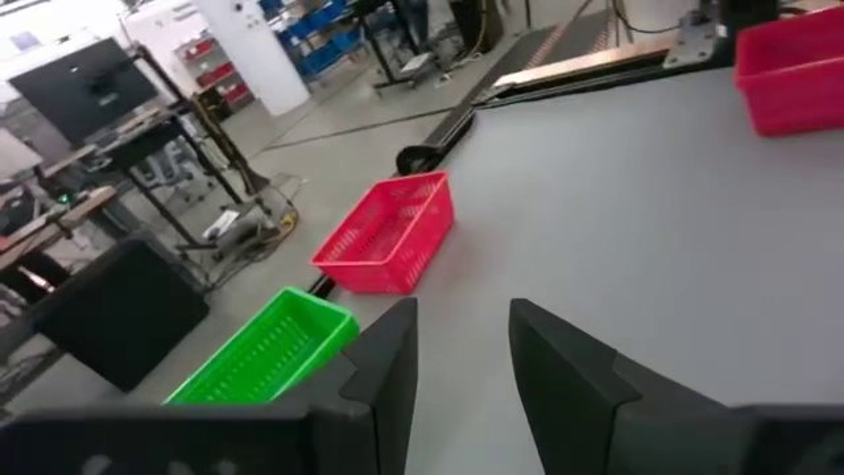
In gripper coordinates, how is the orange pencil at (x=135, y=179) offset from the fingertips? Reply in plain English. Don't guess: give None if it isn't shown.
None
Where in the image can you see the green basket? Don't guess: give None if it isn't shown.
(x=264, y=355)
